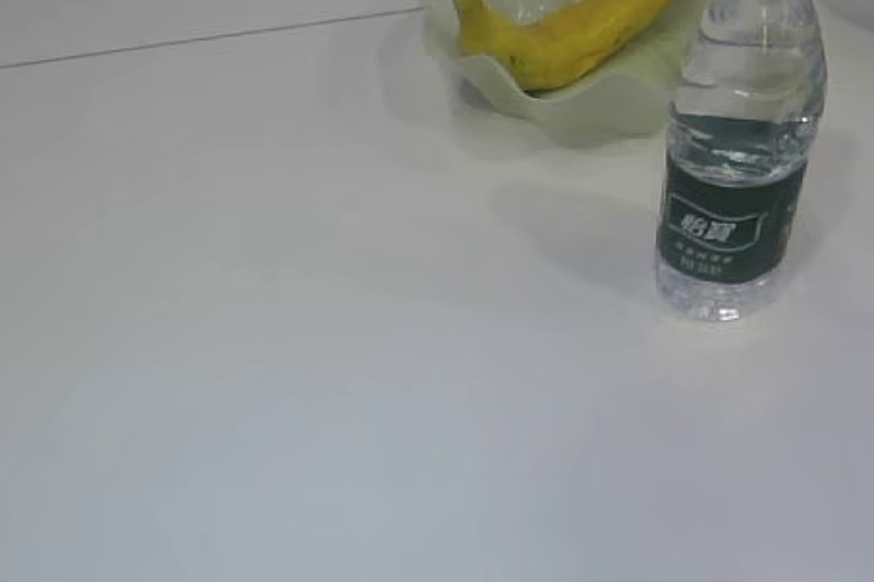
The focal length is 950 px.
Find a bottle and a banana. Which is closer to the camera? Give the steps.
Bottle: pixel (747, 105), depth ≈ 36.8 cm
Banana: pixel (550, 52), depth ≈ 55.3 cm
Compare the depths: 36.8 < 55.3
Answer: bottle
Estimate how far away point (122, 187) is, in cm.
55.2
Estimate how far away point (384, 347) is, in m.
0.459
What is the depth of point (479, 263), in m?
0.492
